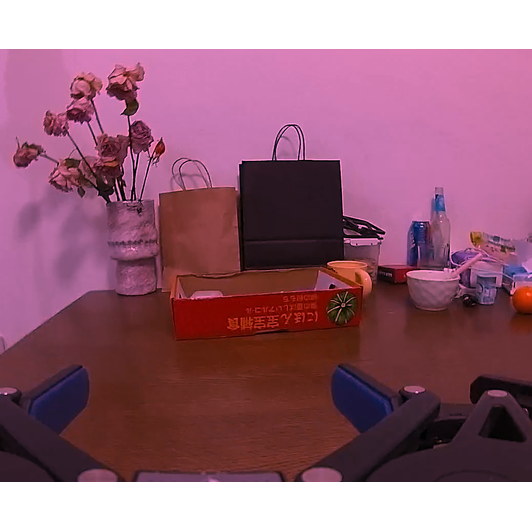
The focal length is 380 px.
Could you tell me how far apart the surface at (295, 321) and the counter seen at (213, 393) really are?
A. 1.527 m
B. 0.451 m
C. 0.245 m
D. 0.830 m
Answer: C
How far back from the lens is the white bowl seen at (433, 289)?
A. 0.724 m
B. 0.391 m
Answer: A
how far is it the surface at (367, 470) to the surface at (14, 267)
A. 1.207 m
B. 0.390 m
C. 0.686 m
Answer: A
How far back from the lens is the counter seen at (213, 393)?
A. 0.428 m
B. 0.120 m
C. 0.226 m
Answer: A
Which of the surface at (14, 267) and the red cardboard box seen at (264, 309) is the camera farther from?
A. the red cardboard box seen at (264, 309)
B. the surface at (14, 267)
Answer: B
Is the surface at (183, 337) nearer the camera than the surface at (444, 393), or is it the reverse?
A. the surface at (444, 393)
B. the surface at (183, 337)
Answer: A
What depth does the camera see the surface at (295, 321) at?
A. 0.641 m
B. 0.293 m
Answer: A
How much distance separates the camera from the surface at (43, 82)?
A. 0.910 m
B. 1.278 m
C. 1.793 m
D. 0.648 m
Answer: A
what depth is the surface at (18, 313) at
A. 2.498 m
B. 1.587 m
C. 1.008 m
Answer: C
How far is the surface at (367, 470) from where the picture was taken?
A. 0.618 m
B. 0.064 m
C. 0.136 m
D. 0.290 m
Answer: B
